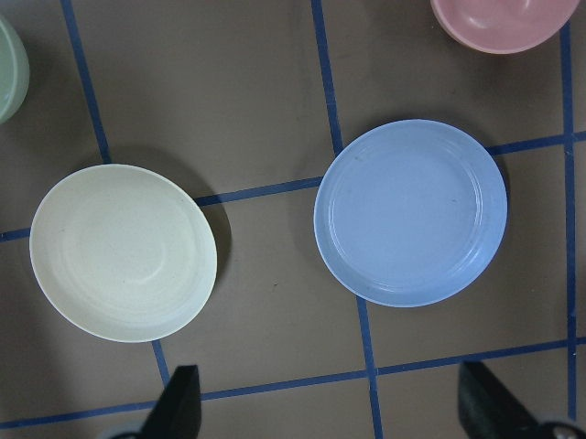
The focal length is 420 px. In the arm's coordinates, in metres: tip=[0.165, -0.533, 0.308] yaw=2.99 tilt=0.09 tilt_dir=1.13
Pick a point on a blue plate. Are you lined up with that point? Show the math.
Blue plate: at (409, 217)
Going straight down, the gripper lands at: (313, 225)
Error right in the image ≈ 0.106 m
Error up in the image ≈ 0.004 m
Image right, in the arm's axes = (cos(yaw), sin(yaw)) = (cos(2.99), sin(2.99)) = (-0.989, 0.151)
Image up, in the arm's axes = (-sin(yaw), cos(yaw)) = (-0.151, -0.989)
Move = error right · image right + error up · image up = 0.106 · (-0.989, 0.151) + 0.004 · (-0.151, -0.989) = (-0.105, 0.012) m
Goal = tip + move = (0.165, -0.533) + (-0.105, 0.012) = (0.060, -0.521) m
Length of the move = √((-0.105)² + 0.012²) = 0.106 m
Lined up (within 0.02 m)? 0.106 ≥ 0.02, so no
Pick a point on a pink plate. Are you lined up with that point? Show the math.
Pink plate: at (493, 26)
Going straight down, the gripper lands at: (313, 225)
Error right in the image ≈ 0.177 m
Error up in the image ≈ 0.195 m
Image right, in the arm's axes = (cos(yaw), sin(yaw)) = (cos(2.99), sin(2.99)) = (-0.989, 0.151)
Image up, in the arm's axes = (-sin(yaw), cos(yaw)) = (-0.151, -0.989)
Move = error right · image right + error up · image up = 0.177 · (-0.989, 0.151) + 0.195 · (-0.151, -0.989) = (-0.204, -0.166) m
Goal = tip + move = (0.165, -0.533) + (-0.204, -0.166) = (-0.039, -0.699) m
Length of the move = √((-0.204)² + (-0.166)²) = 0.263 m
Lined up (within 0.02 m)? 0.263 ≥ 0.02, so no
